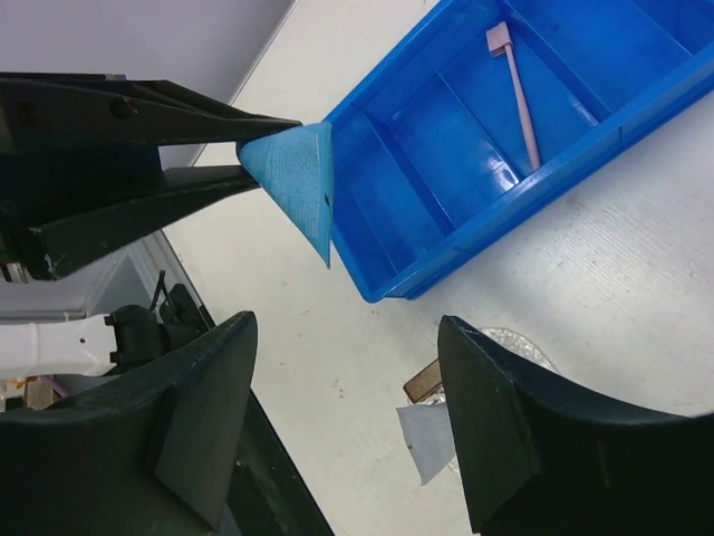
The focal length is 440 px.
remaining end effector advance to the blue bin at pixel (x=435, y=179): 297mm.
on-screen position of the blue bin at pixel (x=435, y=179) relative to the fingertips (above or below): Above.
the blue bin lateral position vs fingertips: Right by 91mm.
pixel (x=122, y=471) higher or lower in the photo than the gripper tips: Lower.
